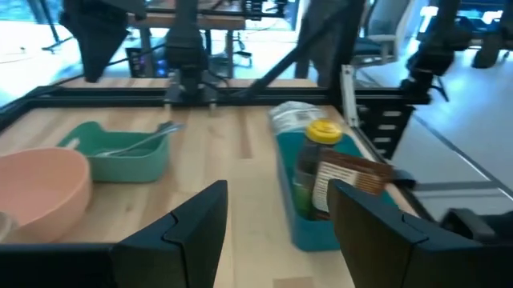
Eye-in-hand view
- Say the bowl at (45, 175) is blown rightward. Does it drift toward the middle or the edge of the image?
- The middle.
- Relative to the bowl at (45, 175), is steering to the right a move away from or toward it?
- Away from.
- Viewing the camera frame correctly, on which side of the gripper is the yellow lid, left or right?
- Right.
